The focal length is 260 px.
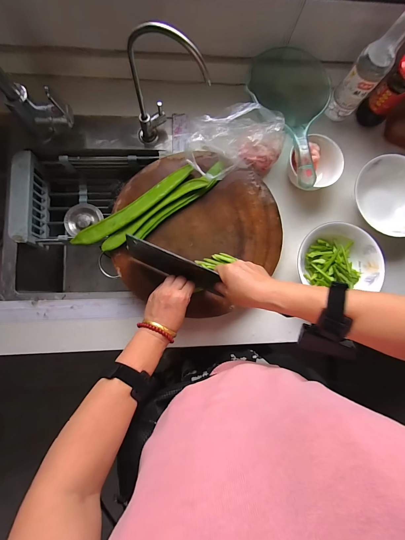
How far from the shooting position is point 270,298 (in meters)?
0.348

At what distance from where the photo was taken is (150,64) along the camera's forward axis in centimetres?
53.9

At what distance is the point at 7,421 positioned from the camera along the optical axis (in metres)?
1.288

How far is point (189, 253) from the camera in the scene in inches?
19.69

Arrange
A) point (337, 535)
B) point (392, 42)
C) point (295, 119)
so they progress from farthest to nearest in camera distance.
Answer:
1. point (295, 119)
2. point (392, 42)
3. point (337, 535)

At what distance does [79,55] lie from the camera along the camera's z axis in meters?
0.536

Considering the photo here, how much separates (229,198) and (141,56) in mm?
345

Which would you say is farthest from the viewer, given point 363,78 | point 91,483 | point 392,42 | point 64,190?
point 64,190

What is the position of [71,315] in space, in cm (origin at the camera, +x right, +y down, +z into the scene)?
(-26.2, 9.1, 51.1)

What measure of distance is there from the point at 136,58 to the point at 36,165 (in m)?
0.309

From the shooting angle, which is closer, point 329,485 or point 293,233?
point 329,485

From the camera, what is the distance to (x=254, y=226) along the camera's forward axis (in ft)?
1.696

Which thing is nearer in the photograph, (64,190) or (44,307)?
(44,307)

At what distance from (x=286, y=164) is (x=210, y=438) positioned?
52.4 centimetres

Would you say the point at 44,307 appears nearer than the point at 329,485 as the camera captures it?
No

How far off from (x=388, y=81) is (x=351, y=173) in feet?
0.574

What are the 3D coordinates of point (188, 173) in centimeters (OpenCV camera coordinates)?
(-2.8, -18.5, 49.3)

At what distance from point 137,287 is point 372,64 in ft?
1.982

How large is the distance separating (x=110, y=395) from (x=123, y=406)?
0.074ft

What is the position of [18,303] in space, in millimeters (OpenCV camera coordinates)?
(-362, 67, 502)

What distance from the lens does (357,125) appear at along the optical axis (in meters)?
0.599

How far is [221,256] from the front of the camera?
1.634ft

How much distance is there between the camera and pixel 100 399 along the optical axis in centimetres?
31.3
